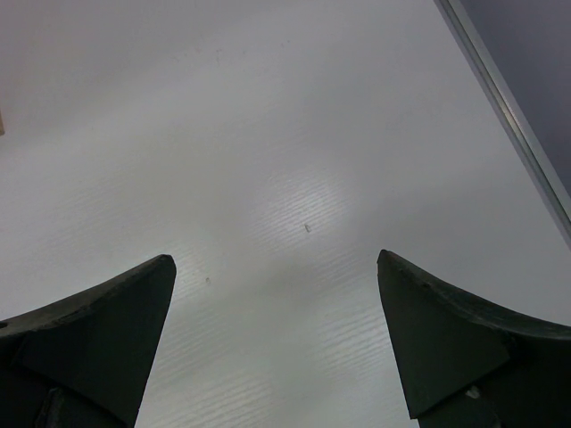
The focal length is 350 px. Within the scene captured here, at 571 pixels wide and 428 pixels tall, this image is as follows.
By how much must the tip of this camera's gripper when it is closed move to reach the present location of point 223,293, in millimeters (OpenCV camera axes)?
(-46, 43, 136)

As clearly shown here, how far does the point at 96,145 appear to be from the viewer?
0.30 meters

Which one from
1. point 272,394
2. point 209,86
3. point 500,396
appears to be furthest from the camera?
point 209,86

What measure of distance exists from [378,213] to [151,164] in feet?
0.64

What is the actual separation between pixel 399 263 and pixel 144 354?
3.66 inches

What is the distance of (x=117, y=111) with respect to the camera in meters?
0.30

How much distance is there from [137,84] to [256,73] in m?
0.10

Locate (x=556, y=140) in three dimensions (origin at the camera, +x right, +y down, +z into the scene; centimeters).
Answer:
(23.6, -6.7, 30.6)

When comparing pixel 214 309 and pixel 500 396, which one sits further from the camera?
pixel 214 309

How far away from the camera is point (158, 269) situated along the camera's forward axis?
13.1cm

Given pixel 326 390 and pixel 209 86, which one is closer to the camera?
pixel 326 390

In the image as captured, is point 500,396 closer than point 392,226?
Yes

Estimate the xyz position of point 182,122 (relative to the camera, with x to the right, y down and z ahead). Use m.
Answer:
(-0.090, -0.080, 0.301)

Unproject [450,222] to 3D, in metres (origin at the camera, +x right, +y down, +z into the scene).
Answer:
(0.139, 0.005, 0.300)

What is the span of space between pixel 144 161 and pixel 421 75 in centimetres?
25.5

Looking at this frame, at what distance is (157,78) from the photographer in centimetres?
30.5

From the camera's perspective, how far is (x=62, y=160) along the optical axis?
29.3cm

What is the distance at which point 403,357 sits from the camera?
0.12 metres

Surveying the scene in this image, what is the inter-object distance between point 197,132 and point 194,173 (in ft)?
0.12

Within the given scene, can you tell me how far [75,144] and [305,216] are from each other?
203 mm

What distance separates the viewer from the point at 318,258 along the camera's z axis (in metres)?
0.29

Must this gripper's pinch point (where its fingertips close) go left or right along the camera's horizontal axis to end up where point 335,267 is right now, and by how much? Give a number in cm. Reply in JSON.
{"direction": "right", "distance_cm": 4.4}

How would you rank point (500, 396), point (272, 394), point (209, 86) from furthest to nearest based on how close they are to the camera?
point (209, 86) → point (272, 394) → point (500, 396)

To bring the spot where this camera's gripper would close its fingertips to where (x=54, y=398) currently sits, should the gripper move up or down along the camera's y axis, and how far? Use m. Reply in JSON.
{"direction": "down", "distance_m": 0.019}

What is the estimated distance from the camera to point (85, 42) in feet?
1.00

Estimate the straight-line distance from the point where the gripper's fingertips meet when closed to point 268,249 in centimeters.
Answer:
14.2

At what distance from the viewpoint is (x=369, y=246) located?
11.60 inches
